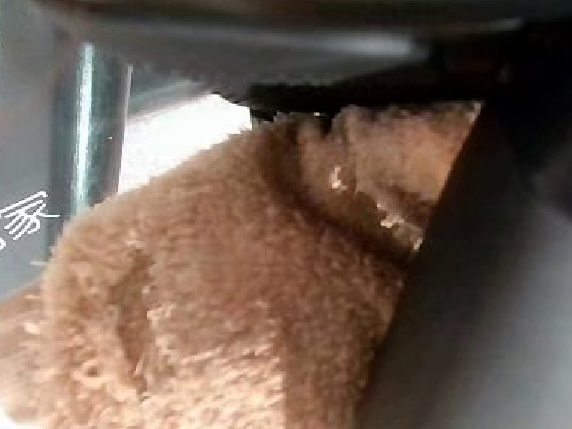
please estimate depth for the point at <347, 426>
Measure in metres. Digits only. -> 0.068
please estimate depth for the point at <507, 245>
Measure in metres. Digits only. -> 0.049
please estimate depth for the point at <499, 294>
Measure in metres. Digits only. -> 0.050
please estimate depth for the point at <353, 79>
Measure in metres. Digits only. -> 0.064
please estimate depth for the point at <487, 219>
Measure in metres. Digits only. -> 0.051
